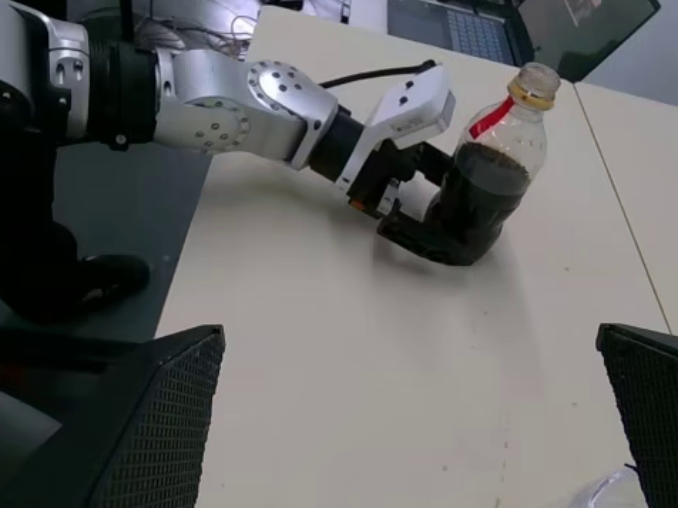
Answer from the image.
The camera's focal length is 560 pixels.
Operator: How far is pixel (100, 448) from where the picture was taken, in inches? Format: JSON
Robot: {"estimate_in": 2.4}
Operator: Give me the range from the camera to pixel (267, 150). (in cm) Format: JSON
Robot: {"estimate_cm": 38.7}
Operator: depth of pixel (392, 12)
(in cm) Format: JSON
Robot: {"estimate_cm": 90.7}
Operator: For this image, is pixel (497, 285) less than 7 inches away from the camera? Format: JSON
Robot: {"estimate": false}
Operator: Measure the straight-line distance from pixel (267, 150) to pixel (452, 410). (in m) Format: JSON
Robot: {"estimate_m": 0.211}
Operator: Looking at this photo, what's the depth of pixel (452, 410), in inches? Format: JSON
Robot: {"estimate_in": 13.4}
